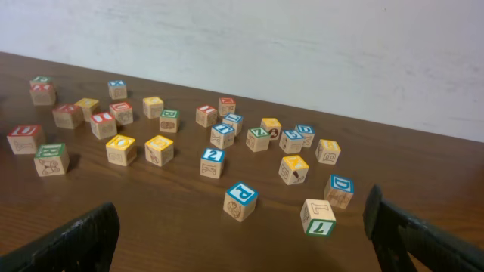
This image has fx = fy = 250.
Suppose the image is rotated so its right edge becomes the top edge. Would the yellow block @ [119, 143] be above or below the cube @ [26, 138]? above
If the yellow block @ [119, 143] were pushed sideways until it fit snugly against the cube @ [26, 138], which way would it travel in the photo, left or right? left
